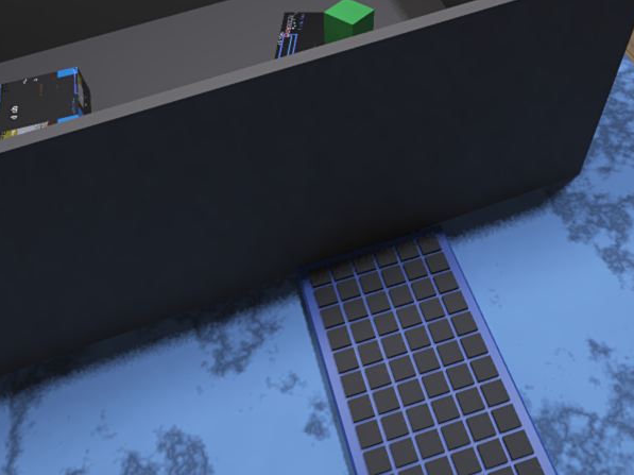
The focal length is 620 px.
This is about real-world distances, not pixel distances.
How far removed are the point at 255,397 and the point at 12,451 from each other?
0.598 ft

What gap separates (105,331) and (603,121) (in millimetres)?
491

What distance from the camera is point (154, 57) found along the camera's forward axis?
70.6cm

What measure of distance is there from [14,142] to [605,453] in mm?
425

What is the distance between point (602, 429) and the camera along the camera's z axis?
0.439 m

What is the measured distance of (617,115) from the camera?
593 mm

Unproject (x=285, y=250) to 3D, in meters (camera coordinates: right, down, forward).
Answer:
(-0.025, 0.010, 0.504)

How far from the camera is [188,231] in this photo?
17.56 inches

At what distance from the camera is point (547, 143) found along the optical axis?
0.503m

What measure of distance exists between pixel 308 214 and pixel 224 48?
31.5 cm

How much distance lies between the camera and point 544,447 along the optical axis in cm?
42.5

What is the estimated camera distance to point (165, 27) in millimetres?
735

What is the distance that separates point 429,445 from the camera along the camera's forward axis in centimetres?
43.1

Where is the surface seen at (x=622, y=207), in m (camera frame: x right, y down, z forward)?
(0.269, -0.026, 0.535)
